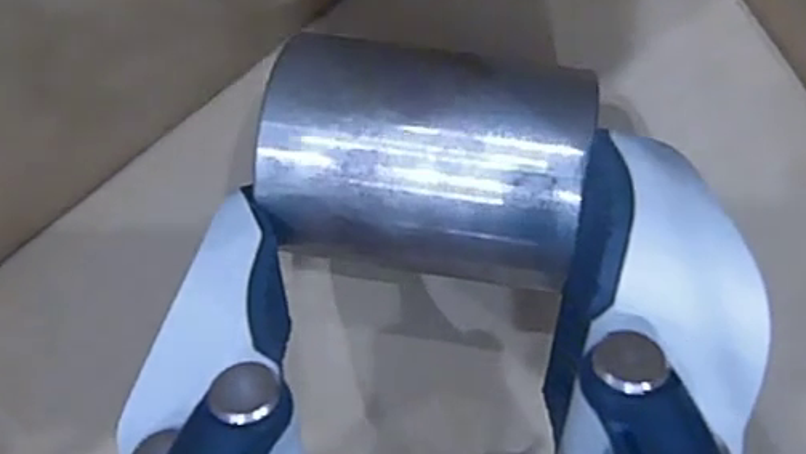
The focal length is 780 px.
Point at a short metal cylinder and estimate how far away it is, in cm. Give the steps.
Pixel: (425, 174)
Endpoints: (405, 269), (438, 52)
Apparent size = √((438 - 405)² + (269 - 52)²) = 219 px
Physical size ≈ 3.7 cm
Depth = focal length × physical size / apparent size = 780 × 3.7 / 219 = 13.2 cm
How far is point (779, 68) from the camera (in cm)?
15.5
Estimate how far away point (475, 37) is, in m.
0.159
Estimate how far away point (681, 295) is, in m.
0.094
